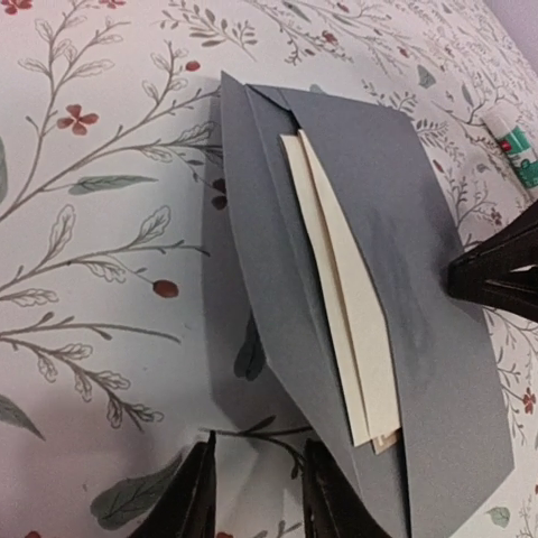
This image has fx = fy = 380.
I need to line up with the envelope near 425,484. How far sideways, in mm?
Roughly 69 millimeters to the right for the envelope near 425,484.
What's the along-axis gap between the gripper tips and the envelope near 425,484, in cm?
Roughly 1.6 centimeters.
